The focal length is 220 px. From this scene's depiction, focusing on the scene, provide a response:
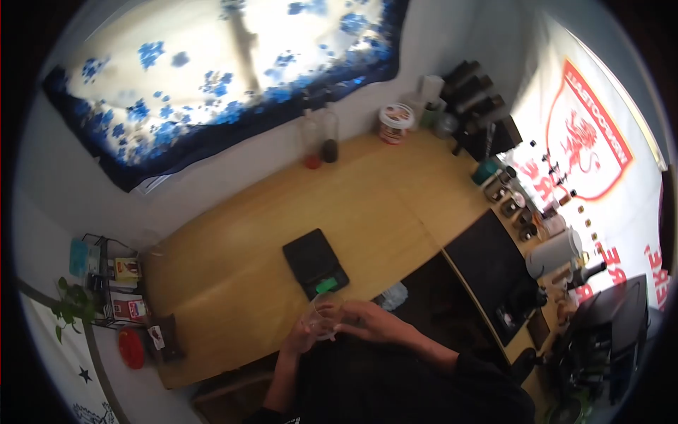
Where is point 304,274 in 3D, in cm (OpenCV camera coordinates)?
(-11.7, 15.4, 60.4)

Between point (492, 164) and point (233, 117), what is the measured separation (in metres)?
0.957

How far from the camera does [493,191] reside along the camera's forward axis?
711mm

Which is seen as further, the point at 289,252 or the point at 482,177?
the point at 482,177

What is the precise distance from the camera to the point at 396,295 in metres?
0.785

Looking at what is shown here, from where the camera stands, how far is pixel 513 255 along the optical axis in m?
0.638

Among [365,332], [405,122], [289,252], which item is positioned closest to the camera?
[365,332]

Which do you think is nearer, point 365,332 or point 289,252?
point 365,332

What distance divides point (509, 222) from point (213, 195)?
110.2 cm

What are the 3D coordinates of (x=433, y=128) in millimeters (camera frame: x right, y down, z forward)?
(392, -407, 841)

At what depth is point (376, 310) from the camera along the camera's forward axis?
1.320 feet

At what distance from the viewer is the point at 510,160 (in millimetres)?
725

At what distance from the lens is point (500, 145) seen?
2.245ft

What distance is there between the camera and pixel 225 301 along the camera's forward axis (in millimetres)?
573

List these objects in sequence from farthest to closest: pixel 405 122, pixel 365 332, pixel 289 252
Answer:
pixel 405 122, pixel 289 252, pixel 365 332

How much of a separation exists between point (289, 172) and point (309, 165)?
0.251 feet

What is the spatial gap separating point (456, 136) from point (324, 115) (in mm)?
597

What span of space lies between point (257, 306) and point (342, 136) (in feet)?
2.076

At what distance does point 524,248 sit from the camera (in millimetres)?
624

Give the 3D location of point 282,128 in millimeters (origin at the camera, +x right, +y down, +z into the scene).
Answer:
(-189, -278, 600)

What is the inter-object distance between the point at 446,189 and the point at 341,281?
1.692 feet

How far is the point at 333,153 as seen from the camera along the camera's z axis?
0.770 meters
